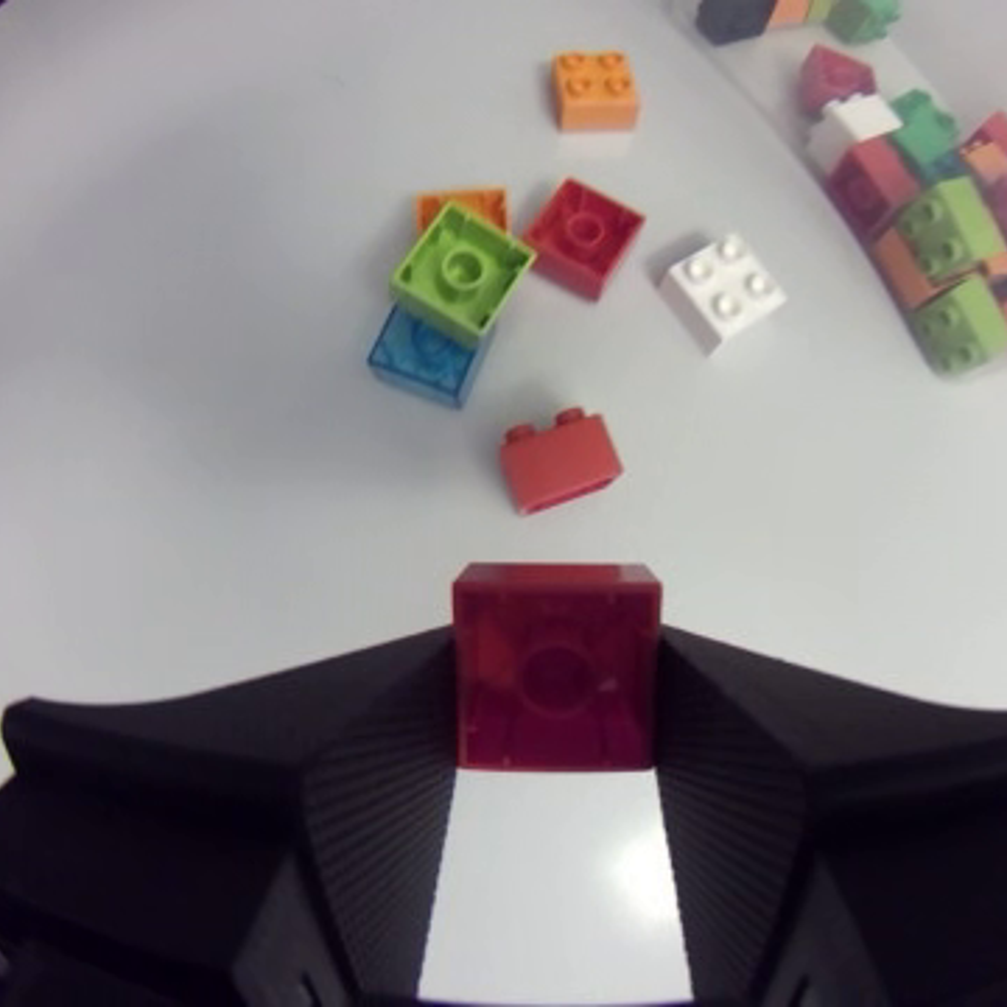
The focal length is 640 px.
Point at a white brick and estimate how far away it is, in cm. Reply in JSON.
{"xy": [723, 289], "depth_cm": 20.9}
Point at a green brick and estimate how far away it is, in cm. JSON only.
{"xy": [465, 269], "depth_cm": 18.8}
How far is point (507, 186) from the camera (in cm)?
23.0
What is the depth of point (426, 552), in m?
0.204
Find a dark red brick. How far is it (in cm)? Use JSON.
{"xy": [558, 664], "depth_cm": 9.3}
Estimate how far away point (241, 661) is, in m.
0.192
